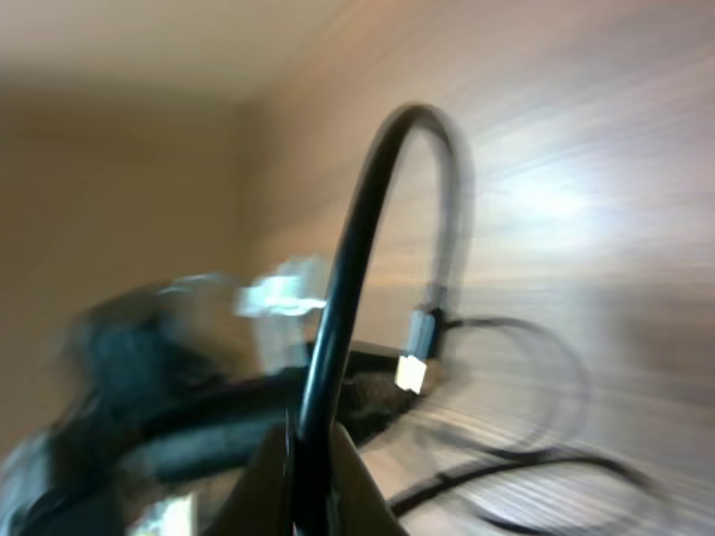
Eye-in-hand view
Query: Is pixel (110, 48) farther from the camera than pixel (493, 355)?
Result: Yes
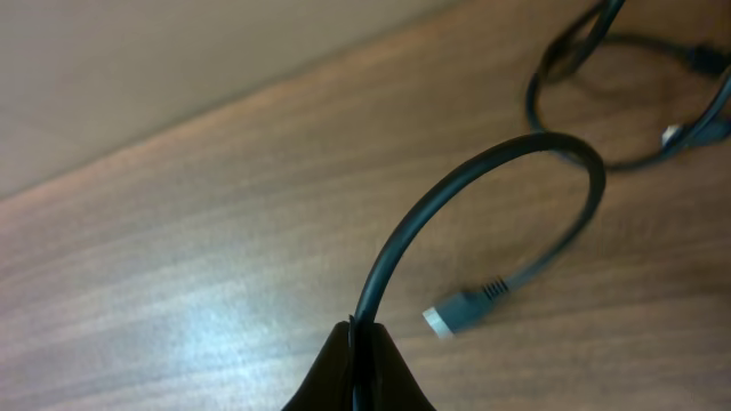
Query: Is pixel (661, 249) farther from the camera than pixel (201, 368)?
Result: No
